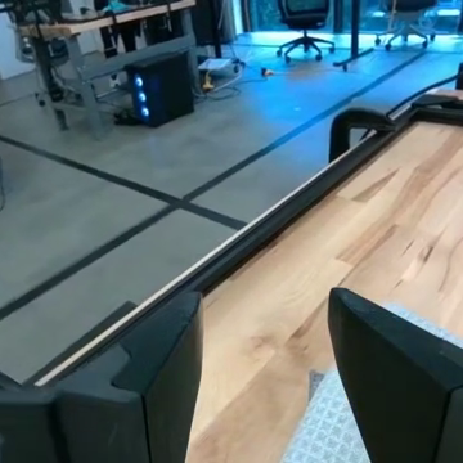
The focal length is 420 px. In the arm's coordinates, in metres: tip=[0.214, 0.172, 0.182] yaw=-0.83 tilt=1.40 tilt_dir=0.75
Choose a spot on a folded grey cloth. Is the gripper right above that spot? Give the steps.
Folded grey cloth: at (324, 425)
Where the gripper would land: below the image
Offset right in the image ~ 0.033 m
Offset up in the image ~ 0.072 m
Image right, in the arm's axes = (cos(yaw), sin(yaw)) = (cos(-0.83), sin(-0.83)) = (0.675, -0.738)
Image up, in the arm's axes = (-sin(yaw), cos(yaw)) = (0.738, 0.675)
Move = offset right * image right + offset up * image up = 0.033 * (0.675, -0.738) + 0.072 * (0.738, 0.675) = (0.075, 0.024) m
New position = tip + move = (0.214, 0.172) + (0.075, 0.024) = (0.289, 0.196) m
Length of the move = sqrt(0.075**2 + 0.024**2) = 0.079 m
Lined up (within 0.02 m)? 0.079 >= 0.02, so no
